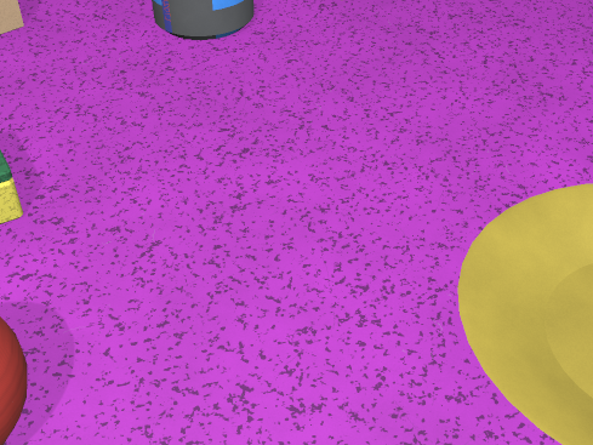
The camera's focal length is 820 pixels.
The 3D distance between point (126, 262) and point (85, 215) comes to 5 centimetres.
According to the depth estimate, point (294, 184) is 47 centimetres from the camera.
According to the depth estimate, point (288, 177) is 47 centimetres from the camera.
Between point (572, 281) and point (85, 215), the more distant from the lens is point (85, 215).
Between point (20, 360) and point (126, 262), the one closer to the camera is point (20, 360).
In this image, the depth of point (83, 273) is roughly 42 centimetres.
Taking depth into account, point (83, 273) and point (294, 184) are 13 centimetres apart.
